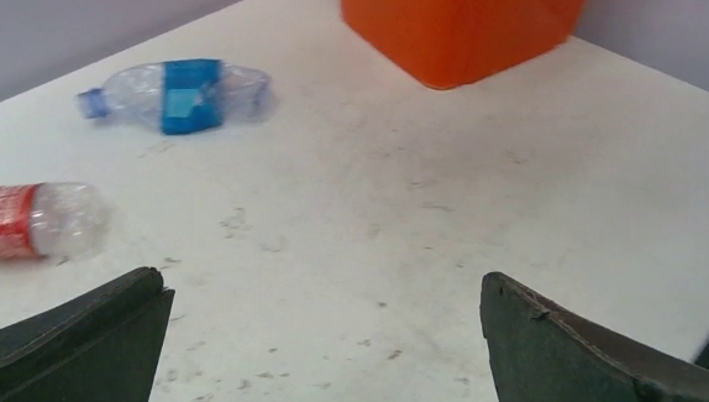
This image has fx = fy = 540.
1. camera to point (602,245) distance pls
roughly 47.4 cm
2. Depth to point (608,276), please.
roughly 45.1 cm
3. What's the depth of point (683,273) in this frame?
roughly 45.4 cm
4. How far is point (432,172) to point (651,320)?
roughly 22.9 cm
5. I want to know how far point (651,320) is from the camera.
roughly 42.2 cm
